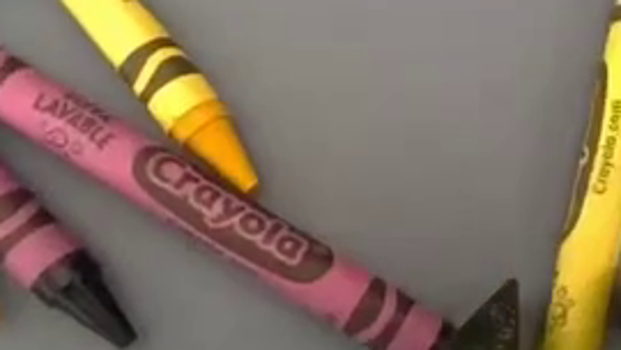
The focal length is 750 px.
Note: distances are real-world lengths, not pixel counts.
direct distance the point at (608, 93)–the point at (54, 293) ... 0.08 m.
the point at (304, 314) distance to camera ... 0.11 m.
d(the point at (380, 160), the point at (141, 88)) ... 0.03 m.
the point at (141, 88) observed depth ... 0.11 m.
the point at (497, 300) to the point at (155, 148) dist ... 0.05 m.
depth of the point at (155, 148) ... 0.11 m.
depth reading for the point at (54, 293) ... 0.10 m.
